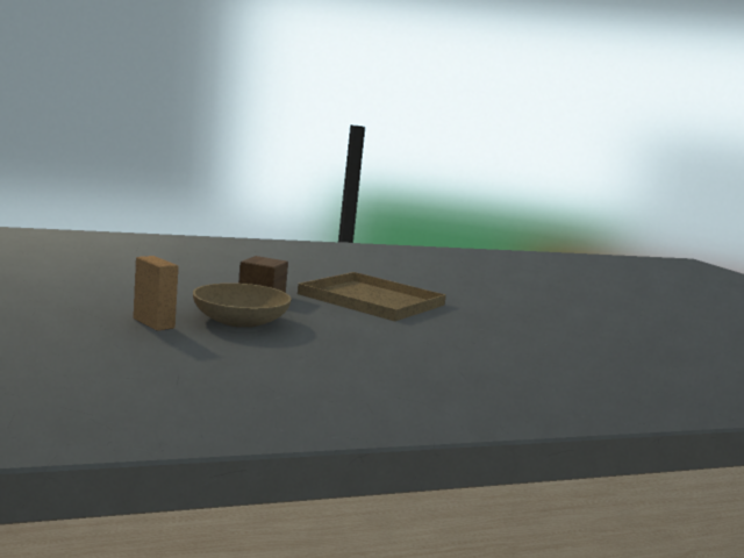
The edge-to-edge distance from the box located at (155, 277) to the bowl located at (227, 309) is 2.0 centimeters.
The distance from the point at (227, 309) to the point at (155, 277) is 6.1 centimeters.
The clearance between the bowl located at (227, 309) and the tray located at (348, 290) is 7.6 centimeters.
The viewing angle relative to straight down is 78°.
